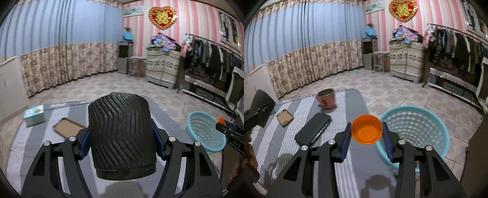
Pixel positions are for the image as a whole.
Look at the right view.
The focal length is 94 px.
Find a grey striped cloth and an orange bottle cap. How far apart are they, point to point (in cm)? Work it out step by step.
Grey striped cloth: at (350, 109), depth ≈ 37.6 cm
Orange bottle cap: at (366, 129), depth ≈ 10.9 cm
Offset across the image ≈ 6.4 cm
Depth offset = 37.6 − 10.9 = 26.7 cm
Total distance = √(offset across the image² + depth offset²) = √(6.4² + 26.7²) = 27.5 cm
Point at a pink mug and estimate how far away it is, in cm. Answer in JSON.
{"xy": [327, 99], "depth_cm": 35.2}
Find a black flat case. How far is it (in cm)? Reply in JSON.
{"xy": [313, 129], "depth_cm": 26.4}
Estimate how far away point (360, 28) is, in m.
2.399
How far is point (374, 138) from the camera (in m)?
0.105
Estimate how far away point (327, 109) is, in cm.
38.1
